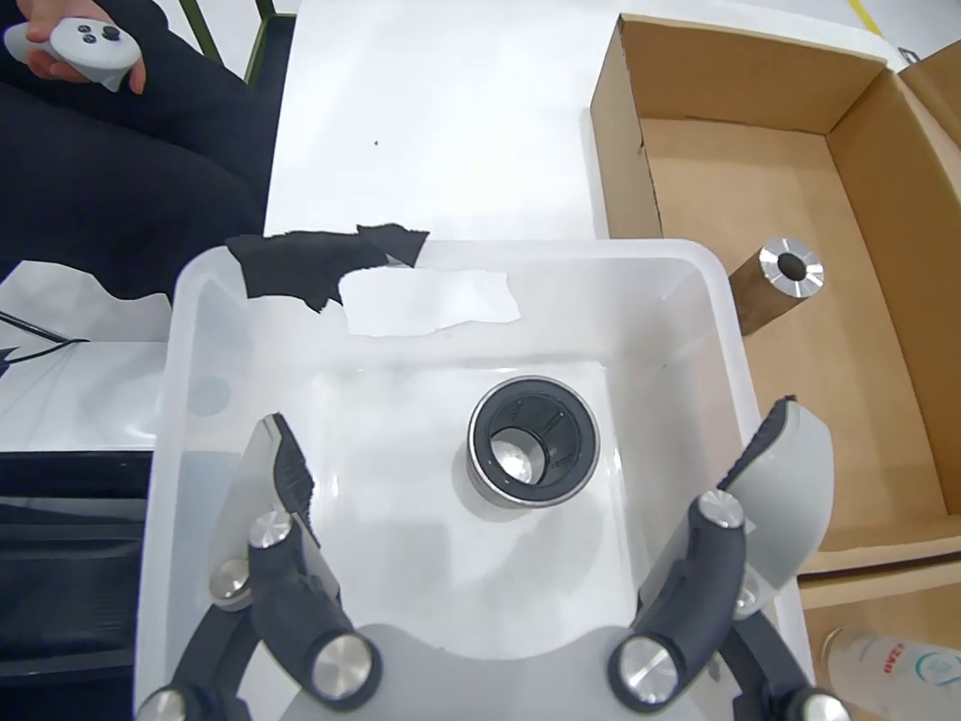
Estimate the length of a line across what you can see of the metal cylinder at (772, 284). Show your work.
Physical size: about 3.6 cm
Endpoints: (754, 253), (788, 310)
Size in pixels = sqrt((788 - 754)^2 + (310 - 253)^2) = 66 px
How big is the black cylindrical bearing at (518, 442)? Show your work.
Physical size: about 5.0 cm
Endpoints: (467, 442), (598, 442)
Size in pixels = 598 - 467 = 131 px
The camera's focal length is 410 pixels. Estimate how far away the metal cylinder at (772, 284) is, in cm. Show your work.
Distance from the camera = focal length * physical size / size in pixels = 410 * 3.6 / 66 = 22.4 cm
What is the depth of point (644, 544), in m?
0.211
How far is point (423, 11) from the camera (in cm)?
32.4
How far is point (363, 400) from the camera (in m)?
0.224
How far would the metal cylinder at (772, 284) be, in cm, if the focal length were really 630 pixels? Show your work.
Distance from the camera = focal length * physical size / size in pixels = 630 * 3.6 / 66 = 34.4 cm
